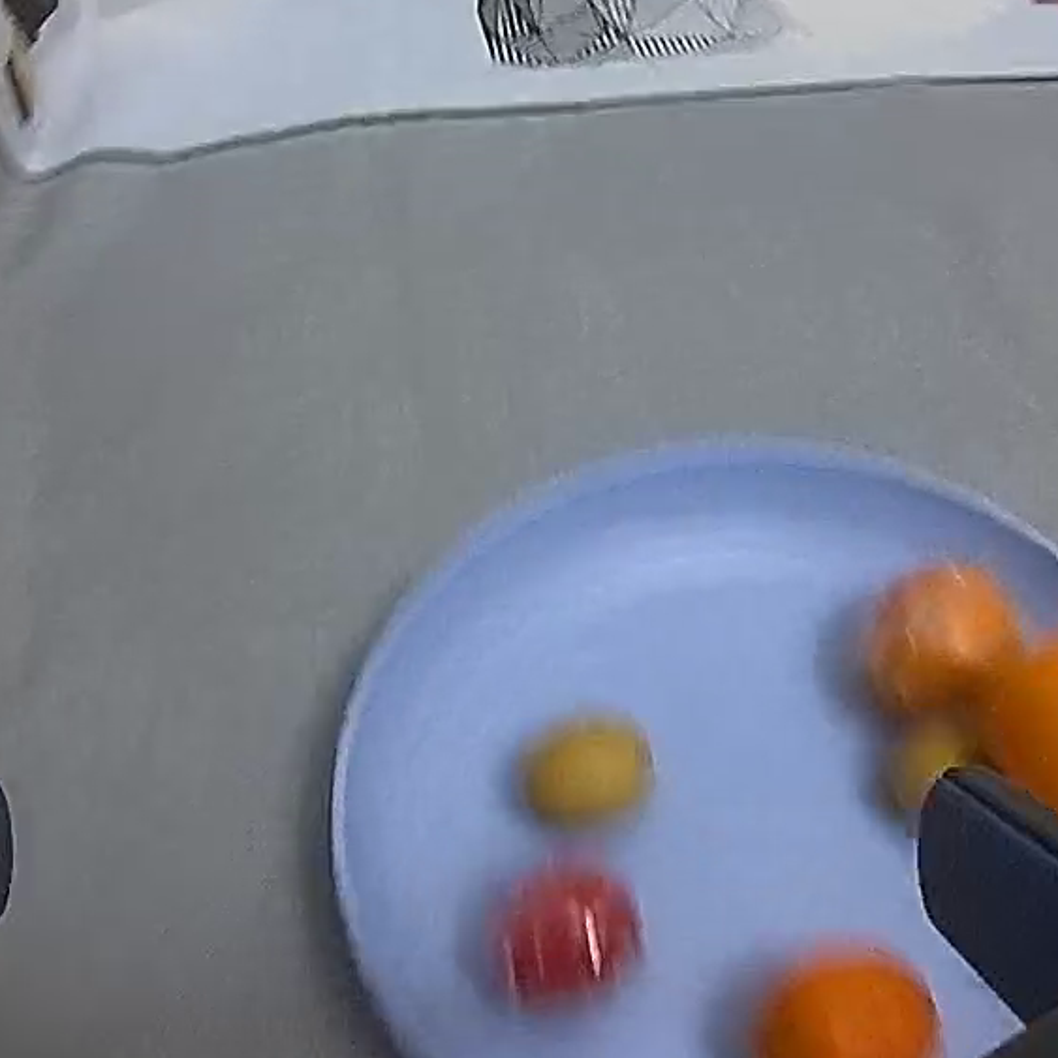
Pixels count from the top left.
Query: Checking: how far is the red fruit at (572, 927) from the small yellow fruit at (592, 765) (centimeters)? Reply in plain English.
Result: Somewhere around 4.1 centimetres.
Query: Judging by the image, how wide do you think the red fruit at (572, 927) is (centimeters)? Reply in plain English.
Result: I'd put it at 3.0 centimetres.
Query: Please tell me whether the blue plate at (698, 589) or the red fruit at (572, 927) is farther from the camera. Reply in plain English.
Result: Farther: the blue plate
